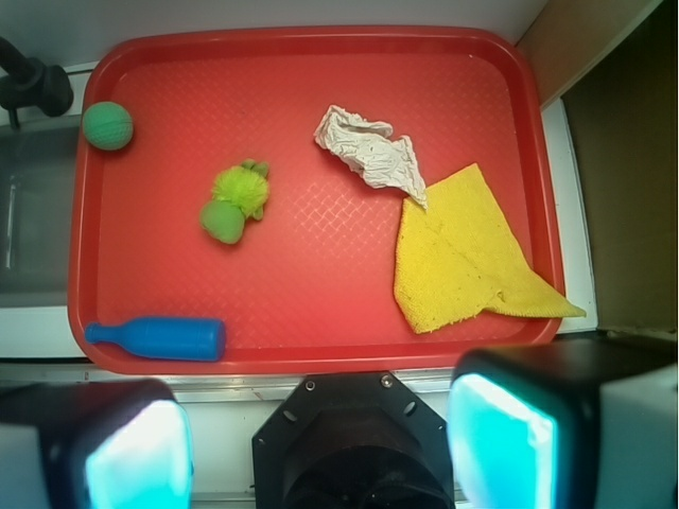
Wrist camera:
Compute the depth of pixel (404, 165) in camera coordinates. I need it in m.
0.267 m

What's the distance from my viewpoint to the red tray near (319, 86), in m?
0.300 m

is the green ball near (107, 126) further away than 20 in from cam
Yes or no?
No

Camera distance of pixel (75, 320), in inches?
10.5 in

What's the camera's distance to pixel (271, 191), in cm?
29.0 cm

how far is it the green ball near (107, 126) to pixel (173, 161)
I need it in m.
0.057 m

